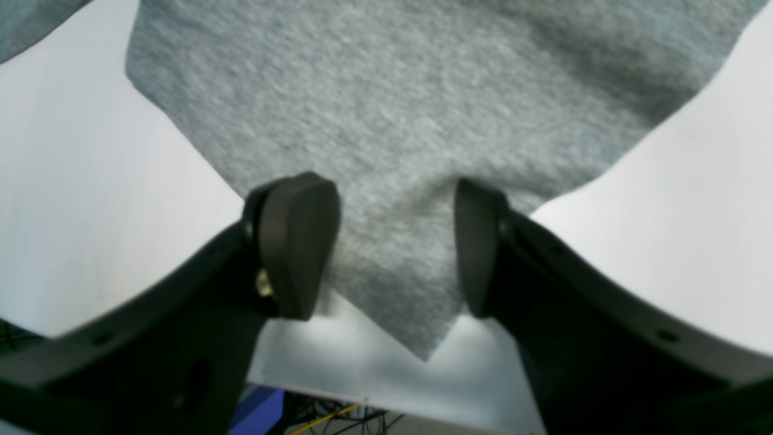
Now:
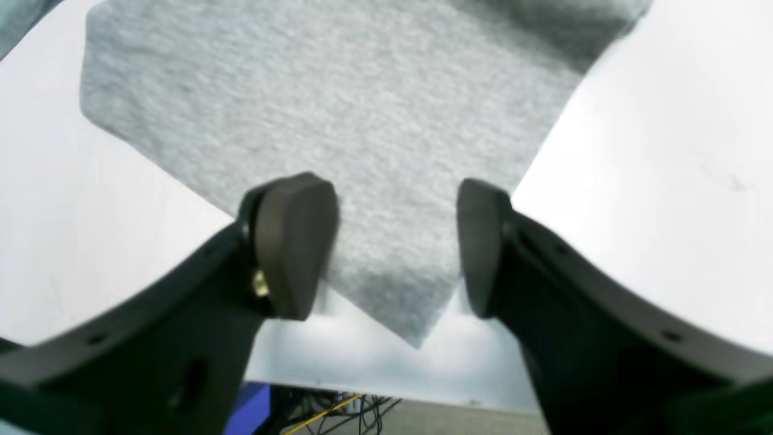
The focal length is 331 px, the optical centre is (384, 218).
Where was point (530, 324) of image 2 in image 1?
on the gripper
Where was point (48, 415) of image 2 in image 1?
on the gripper
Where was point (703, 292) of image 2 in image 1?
out of view
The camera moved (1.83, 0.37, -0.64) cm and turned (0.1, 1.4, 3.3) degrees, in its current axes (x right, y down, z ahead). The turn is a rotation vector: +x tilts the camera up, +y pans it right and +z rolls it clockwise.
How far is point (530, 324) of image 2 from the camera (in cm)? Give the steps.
In image 1: it moves with the camera, so can't triangulate
Depth ≈ 7.7 cm
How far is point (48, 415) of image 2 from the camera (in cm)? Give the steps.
In image 1: it moves with the camera, so can't triangulate
Depth ≈ 4.4 cm
